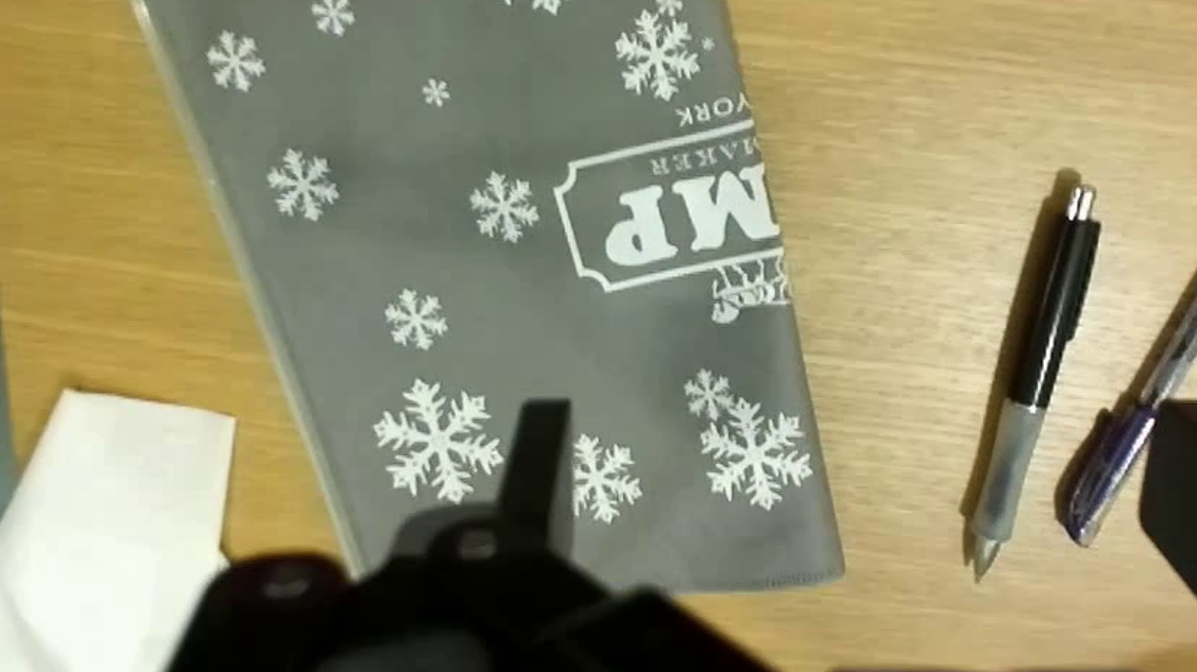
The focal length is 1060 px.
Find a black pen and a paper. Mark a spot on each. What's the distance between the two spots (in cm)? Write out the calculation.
Black pen: at (1069, 275), depth: about 33.7 cm
Paper: at (104, 560), depth: about 39.7 cm
Offset across the image: about 35.3 cm
Depth offset = 39.7 - 33.7 = 6.0 cm
Total distance = sqrt(offset across the image^2 + depth offset^2) = sqrt(35.3^2 + 6.0^2) = 35.8 cm
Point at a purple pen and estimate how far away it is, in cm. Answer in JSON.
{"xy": [1093, 487], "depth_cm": 36.6}
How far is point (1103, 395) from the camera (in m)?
0.362
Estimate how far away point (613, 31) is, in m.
0.320
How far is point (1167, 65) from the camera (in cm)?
32.7
